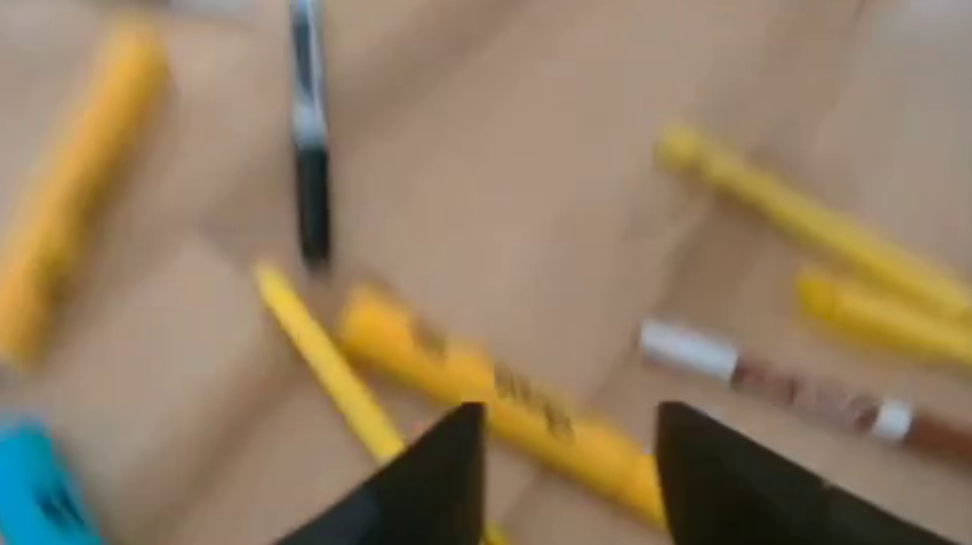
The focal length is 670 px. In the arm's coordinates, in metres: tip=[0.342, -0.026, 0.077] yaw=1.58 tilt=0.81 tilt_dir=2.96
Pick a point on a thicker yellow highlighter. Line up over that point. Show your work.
Thicker yellow highlighter: at (917, 281)
Going straight down, the gripper lands at: (495, 521)
Offset right in the picture ≈ 0.146 m
Offset up in the picture ≈ 0.082 m
Picture right, in the arm's axes = (cos(yaw), sin(yaw)) = (cos(1.58), sin(1.58)) = (-0.009, 1.000)
Picture up, in the arm's axes = (-sin(yaw), cos(yaw)) = (-1.000, -0.009)
Move = offset right × picture right + offset up × picture up = 0.146 × (-0.009, 1.000) + 0.082 × (-1.000, -0.009) = (-0.083, 0.145) m
New position = tip + move = (0.342, -0.026) + (-0.083, 0.145) = (0.259, 0.119) m
Length of the move = √((-0.083)² + 0.145²) = 0.167 m
Lined up to begin with (within 0.02 m)? 0.167 ≥ 0.02, so no
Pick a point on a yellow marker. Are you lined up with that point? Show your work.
Yellow marker: at (581, 447)
Going straight down, the gripper lands at: (495, 521)
Offset right in the picture ≈ 0.023 m
Offset up in the picture ≈ 0.020 m
Picture right, in the arm's axes = (cos(yaw), sin(yaw)) = (cos(1.58), sin(1.58)) = (-0.009, 1.000)
Picture up, in the arm's axes = (-sin(yaw), cos(yaw)) = (-1.000, -0.009)
Move = offset right × picture right + offset up × picture up = 0.023 × (-0.009, 1.000) + 0.020 × (-1.000, -0.009) = (-0.020, 0.023) m
New position = tip + move = (0.342, -0.026) + (-0.020, 0.023) = (0.322, -0.003) m
Length of the move = √((-0.020)² + 0.023²) = 0.030 m
Lined up (within 0.02 m)? 0.030 ≥ 0.02, so no
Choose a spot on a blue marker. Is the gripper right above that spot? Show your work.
Blue marker: at (11, 457)
Going straight down, the gripper lands at: (495, 521)
Offset right in the picture ≈ -0.122 m
Offset up in the picture ≈ 0.010 m
Picture right, in the arm's axes = (cos(yaw), sin(yaw)) = (cos(1.58), sin(1.58)) = (-0.009, 1.000)
Picture up, in the arm's axes = (-sin(yaw), cos(yaw)) = (-1.000, -0.009)
Move = offset right × picture right + offset up × picture up = -0.122 × (-0.009, 1.000) + 0.010 × (-1.000, -0.009) = (-0.009, -0.122) m
New position = tip + move = (0.342, -0.026) + (-0.009, -0.122) = (0.333, -0.148) m
Length of the move = √((-0.009)² + (-0.122)²) = 0.122 m
Lined up (within 0.02 m)? 0.122 ≥ 0.02, so no
